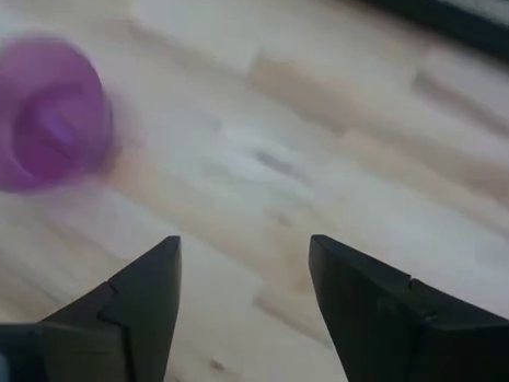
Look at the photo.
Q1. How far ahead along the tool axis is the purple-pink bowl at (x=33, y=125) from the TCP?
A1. The purple-pink bowl at (x=33, y=125): 20.4 centimetres.

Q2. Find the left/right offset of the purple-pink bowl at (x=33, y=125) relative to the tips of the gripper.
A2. 16.2 centimetres to the left, more or less.

